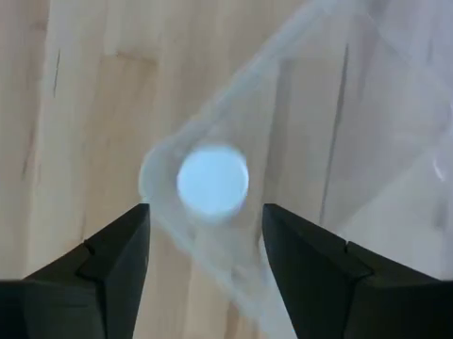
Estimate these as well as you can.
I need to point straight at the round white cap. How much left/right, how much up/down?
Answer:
To center the round white cap on the tool axis, the gripper moves 0.4 cm right and 0.0 cm up.
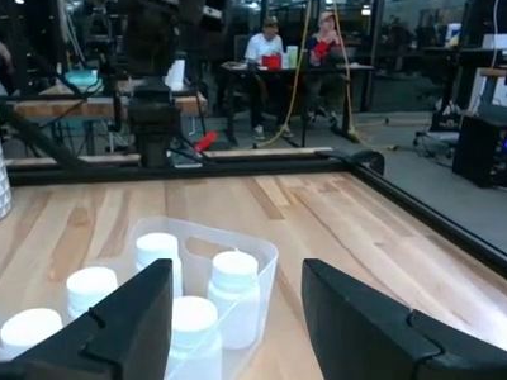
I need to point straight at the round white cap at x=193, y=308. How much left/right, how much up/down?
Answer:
To center the round white cap at x=193, y=308 on the tool axis, the gripper moves 2.0 cm left and 9.7 cm down.
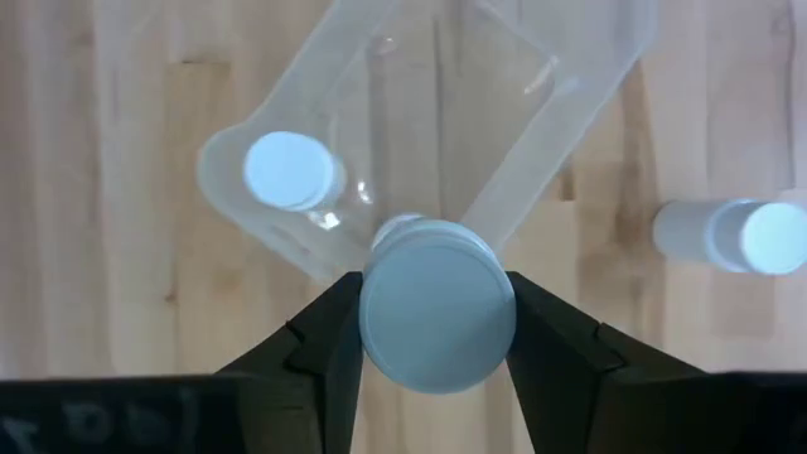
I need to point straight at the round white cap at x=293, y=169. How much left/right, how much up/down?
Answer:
To center the round white cap at x=293, y=169 on the tool axis, the gripper moves 6.2 cm left and 1.4 cm up.
